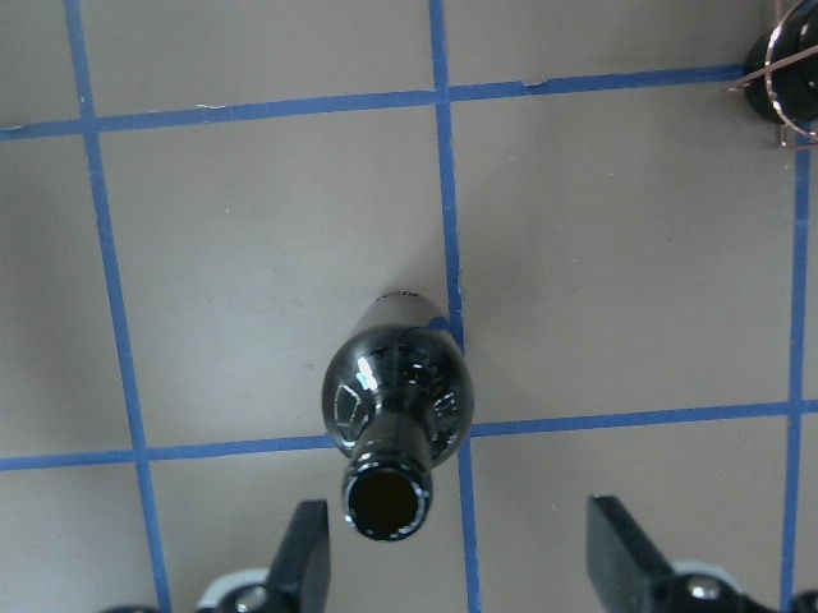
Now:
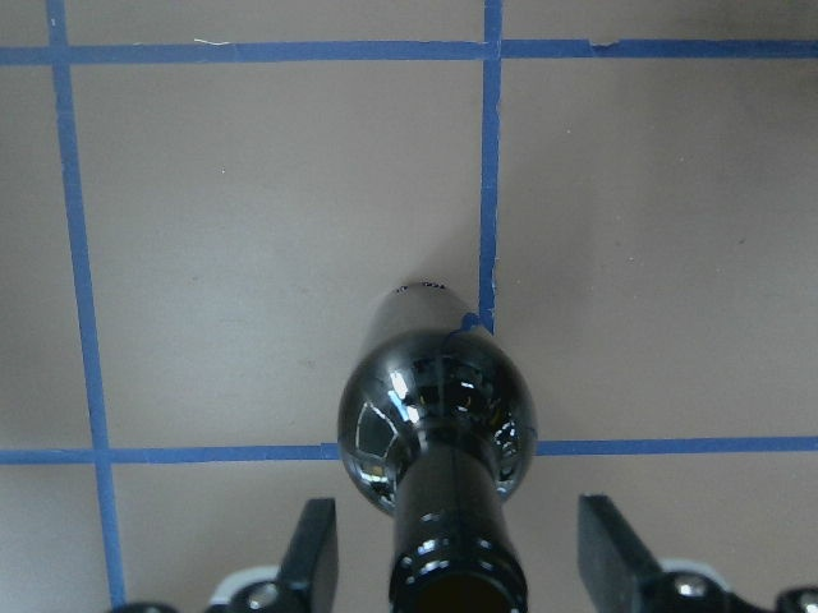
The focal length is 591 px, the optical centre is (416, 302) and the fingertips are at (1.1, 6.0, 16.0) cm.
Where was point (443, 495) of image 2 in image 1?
[383, 435]
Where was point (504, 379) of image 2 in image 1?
[447, 362]
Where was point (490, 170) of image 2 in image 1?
[448, 194]
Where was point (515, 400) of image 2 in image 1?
[455, 377]
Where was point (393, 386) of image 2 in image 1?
[359, 369]
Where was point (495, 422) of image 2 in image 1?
[437, 393]
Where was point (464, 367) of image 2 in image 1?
[415, 353]
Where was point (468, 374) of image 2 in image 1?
[418, 358]
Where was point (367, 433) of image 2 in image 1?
[342, 408]
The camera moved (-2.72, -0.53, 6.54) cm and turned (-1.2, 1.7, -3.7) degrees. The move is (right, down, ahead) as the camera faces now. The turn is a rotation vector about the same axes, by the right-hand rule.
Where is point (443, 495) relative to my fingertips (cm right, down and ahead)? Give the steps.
Match in image 1: (383, 435)
Lens distortion: small
Without the rotation = (383, 435) rotated by (1.2, -1.7, 3.7) degrees = (357, 419)
Shift in x = 357 - 443 = -86 px
Pixels from centre = 357 - 416 = -59 px
Depth = (focal length × move right - pixels from centre × move ahead) / shift = (591 × (-2.72) - (-59) × 6.54) / (-86) = (-1607.52 - (-385.86)) / (-86) = -1221.66 / (-86) = 14.2 cm
Right of the camera = (x - centre x) × depth / focal length = (443 - 416) × 14.2 / 591 = 0.6 cm
Down from the camera = (y - centre y) × depth / focal length = (495 - 302) × 14.2 / 591 = 4.6 cm
Offset = (right, down, depth) - fingertips = (0.6, 4.6, 14.2) - (1.1, 6.0, 16.0) = (-0.5, -1.4, -1.8) cm
Between the fingers? maybe
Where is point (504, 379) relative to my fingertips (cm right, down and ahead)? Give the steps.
Match in image 1: (447, 362)
Lens distortion: small
Without the rotation = (447, 362) rotated by (1.2, -1.7, 3.7) degrees = (426, 351)
Shift in x = 426 - 504 = -78 px
Pixels from centre = 426 - 416 = 10 px
Depth = (focal length × move right - pixels from centre × move ahead) / shift = (591 × (-2.72) - 10 × 6.54) / (-78) = (-1607.52 - 65.4) / (-78) = -1672.92 / (-78) = 21.4 cm
Right of the camera = (x - centre x) × depth / focal length = (504 - 416) × 21.4 / 591 = 3.2 cm
Down from the camera = (y - centre y) × depth / focal length = (379 - 302) × 21.4 / 591 = 2.8 cm
Offset = (right, down, depth) - fingertips = (3.2, 2.8, 21.4) - (1.1, 6.0, 16.0) = (2.1, -3.2, 5.4) cm
Between the fingers? no
